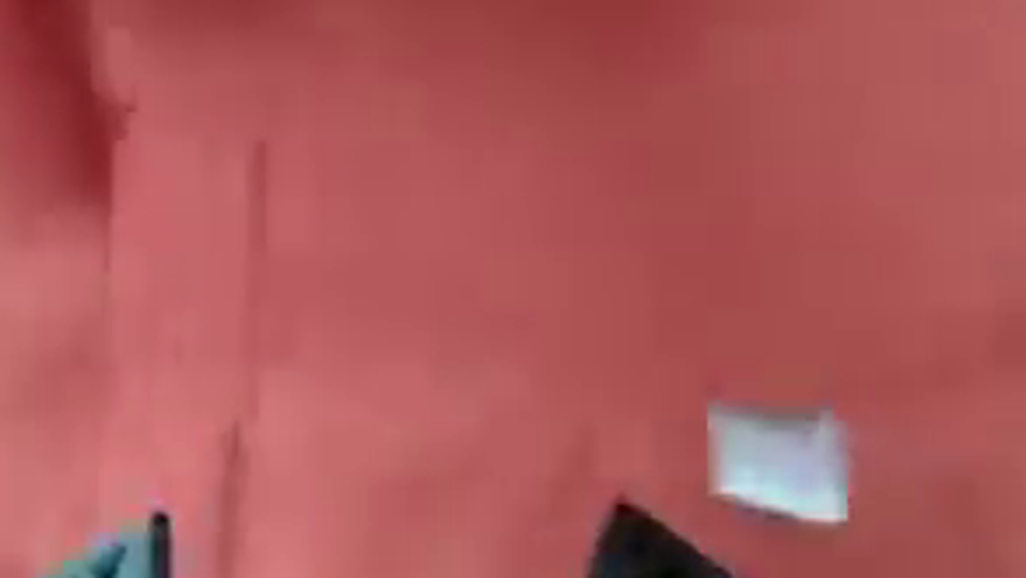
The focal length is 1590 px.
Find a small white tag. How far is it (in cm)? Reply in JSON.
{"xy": [779, 464], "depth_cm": 18.9}
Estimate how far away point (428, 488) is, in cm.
18.6
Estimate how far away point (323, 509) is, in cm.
18.6
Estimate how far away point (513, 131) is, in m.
0.175
